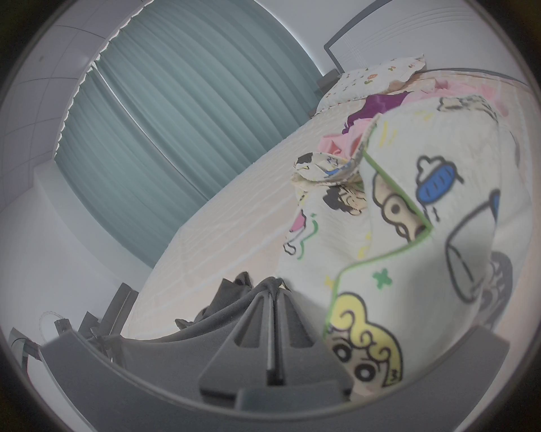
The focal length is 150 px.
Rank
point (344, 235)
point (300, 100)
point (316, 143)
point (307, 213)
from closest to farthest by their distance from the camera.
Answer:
point (344, 235) < point (307, 213) < point (316, 143) < point (300, 100)

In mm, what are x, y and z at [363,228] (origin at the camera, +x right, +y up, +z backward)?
(70, -9, -98)

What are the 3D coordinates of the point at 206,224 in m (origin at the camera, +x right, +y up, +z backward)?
(-0.273, -0.033, -0.600)

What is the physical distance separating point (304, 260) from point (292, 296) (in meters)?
0.03

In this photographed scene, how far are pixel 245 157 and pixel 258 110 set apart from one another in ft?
1.51

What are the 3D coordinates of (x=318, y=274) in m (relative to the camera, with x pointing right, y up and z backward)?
(0.029, -0.034, -0.081)

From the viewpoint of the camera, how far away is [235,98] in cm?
108.1

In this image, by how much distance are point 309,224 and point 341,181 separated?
5.2 cm

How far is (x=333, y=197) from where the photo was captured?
0.13 metres

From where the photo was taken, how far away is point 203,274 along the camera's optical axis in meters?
0.30

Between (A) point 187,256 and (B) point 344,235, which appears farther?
(A) point 187,256

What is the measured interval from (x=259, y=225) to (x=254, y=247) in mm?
59

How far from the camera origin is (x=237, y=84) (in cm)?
101.6

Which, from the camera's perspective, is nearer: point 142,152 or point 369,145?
point 369,145

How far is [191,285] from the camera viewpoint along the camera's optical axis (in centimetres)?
29.8

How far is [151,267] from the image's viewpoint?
1.92 metres

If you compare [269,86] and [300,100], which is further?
[300,100]

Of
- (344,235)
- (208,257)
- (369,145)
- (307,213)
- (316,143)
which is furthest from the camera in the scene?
(316,143)

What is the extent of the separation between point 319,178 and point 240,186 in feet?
1.96

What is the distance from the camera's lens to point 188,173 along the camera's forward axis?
1.35 m

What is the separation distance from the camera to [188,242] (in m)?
0.59

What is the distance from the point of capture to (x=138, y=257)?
5.902 feet

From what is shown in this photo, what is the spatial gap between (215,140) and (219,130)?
0.10 metres
